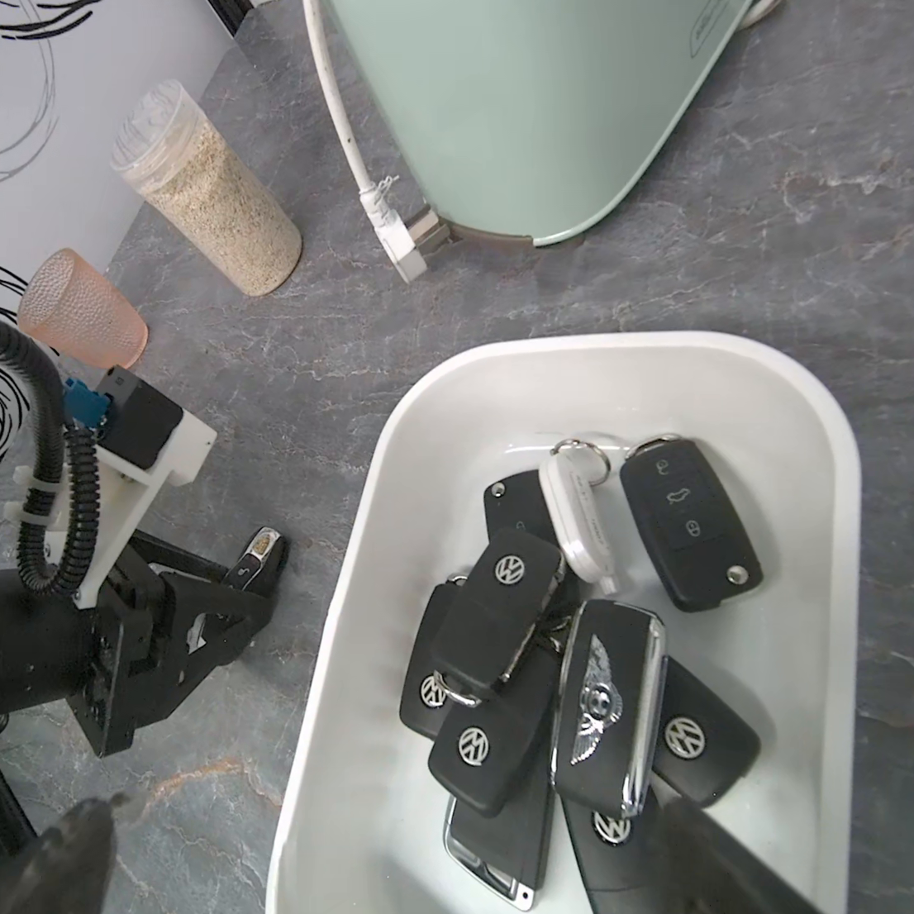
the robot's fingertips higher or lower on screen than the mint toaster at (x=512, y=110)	lower
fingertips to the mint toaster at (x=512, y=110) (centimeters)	25
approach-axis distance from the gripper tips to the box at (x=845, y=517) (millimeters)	72
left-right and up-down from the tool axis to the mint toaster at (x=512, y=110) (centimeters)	right by 5, then up by 12
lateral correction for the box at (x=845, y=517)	right
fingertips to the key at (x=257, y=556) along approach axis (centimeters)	22
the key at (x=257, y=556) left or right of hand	left
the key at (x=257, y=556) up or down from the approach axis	down
